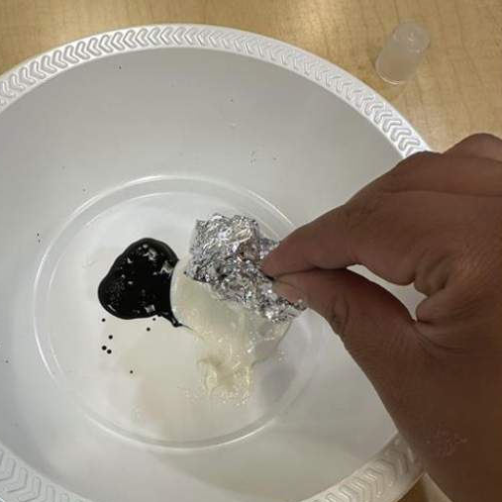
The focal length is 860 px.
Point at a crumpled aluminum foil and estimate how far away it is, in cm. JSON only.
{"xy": [237, 265], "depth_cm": 24.8}
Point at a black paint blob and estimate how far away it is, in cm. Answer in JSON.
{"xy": [141, 282], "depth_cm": 27.7}
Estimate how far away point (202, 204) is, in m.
0.29
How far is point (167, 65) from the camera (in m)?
0.25
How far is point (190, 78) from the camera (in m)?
0.26
